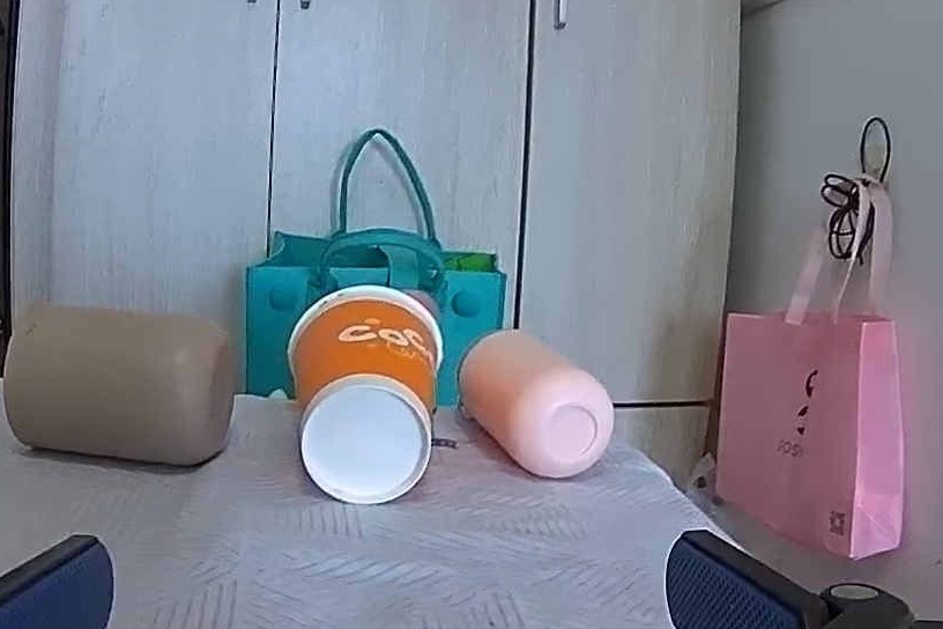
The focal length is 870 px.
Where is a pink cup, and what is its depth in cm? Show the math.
Position in the image: (535, 404)
Endpoints: (496, 444), (574, 365)
Size in the image = √((574 − 496)² + (444 − 365)²) = 111 px
Actual size ≈ 5.7 cm
Depth = focal length × actual size ÷ size in the image = 870 × 5.7 ÷ 111 = 44.7 cm
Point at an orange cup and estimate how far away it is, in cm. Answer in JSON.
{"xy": [369, 391], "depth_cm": 38.0}
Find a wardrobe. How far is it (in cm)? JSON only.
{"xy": [376, 2], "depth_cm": 108.4}
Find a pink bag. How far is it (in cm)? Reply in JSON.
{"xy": [816, 426], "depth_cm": 89.4}
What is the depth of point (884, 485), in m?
0.806
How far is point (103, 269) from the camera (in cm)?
109.4
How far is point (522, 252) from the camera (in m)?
1.188
